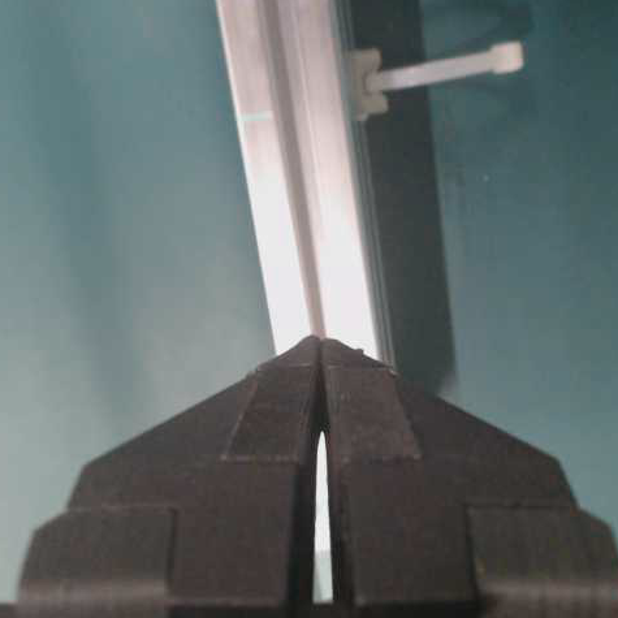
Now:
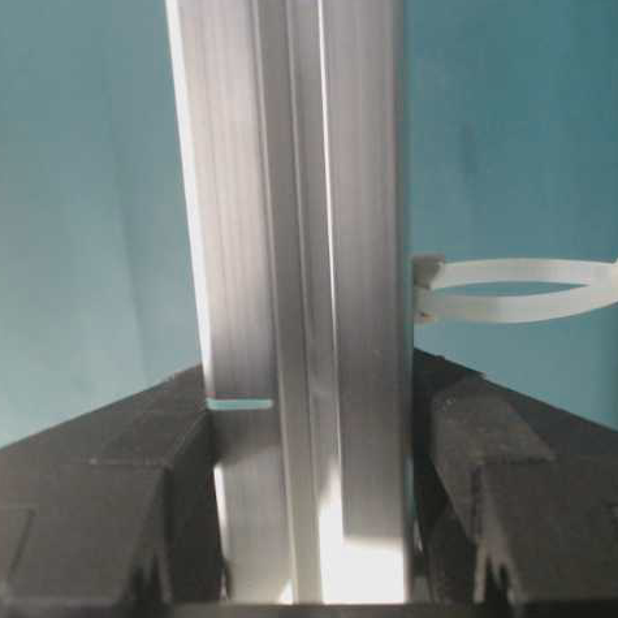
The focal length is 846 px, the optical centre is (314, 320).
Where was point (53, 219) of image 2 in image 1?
out of view
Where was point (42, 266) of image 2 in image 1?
out of view
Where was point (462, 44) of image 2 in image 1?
out of view
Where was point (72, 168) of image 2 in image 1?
out of view
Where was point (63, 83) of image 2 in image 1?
out of view
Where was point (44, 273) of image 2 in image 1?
out of view
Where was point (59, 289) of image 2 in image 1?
out of view
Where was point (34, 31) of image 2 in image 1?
out of view
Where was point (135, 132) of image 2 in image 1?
out of view
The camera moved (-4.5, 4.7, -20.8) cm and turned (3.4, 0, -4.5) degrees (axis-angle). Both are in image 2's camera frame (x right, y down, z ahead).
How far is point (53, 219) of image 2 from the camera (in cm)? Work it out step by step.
Match in image 1: out of view, so can't triangulate
Depth by eye ~ 49.3 cm
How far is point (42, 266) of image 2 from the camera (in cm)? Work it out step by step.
Match in image 1: out of view, so can't triangulate
Depth by eye ~ 50.2 cm
